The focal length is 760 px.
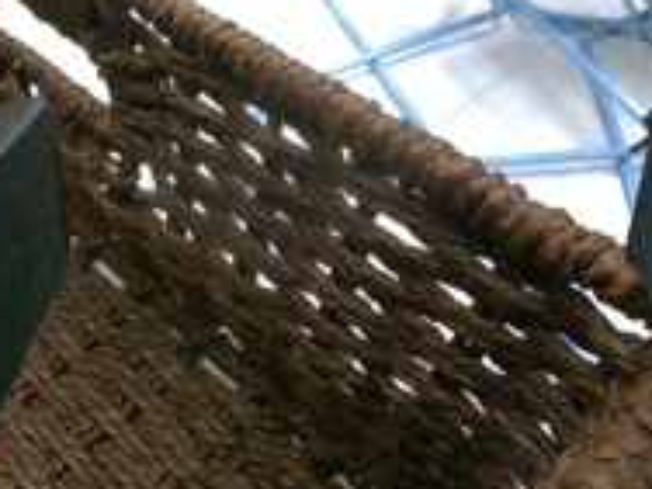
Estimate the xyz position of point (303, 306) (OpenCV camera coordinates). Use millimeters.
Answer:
(-5, 14, 174)

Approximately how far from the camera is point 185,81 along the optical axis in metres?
0.17

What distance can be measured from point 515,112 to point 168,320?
6.77 inches

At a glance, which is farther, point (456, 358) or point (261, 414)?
point (261, 414)

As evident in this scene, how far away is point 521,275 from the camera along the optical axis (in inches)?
4.88

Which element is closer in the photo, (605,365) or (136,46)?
(605,365)

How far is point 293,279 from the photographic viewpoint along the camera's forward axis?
0.17 metres

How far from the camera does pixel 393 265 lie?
0.15 meters

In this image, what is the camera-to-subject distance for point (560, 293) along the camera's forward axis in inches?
4.74

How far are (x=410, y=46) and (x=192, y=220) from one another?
0.613 feet

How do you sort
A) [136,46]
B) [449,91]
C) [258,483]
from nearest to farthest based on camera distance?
[136,46] → [258,483] → [449,91]

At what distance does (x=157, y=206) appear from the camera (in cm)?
20.2

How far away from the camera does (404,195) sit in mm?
135

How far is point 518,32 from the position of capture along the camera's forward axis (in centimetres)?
35.6

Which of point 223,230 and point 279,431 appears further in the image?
point 279,431

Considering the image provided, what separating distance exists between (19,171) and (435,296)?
3.18 inches

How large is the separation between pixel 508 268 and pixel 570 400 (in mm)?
25

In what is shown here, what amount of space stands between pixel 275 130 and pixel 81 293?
120mm

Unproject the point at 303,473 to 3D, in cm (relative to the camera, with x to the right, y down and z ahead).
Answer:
(-0.6, 6.2, 20.9)

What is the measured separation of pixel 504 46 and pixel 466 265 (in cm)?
24.4

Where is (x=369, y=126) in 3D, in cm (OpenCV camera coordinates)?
(0.8, -2.1, 13.3)

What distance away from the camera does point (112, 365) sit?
0.745 ft

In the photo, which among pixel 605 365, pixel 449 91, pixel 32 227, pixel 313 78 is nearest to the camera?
pixel 32 227
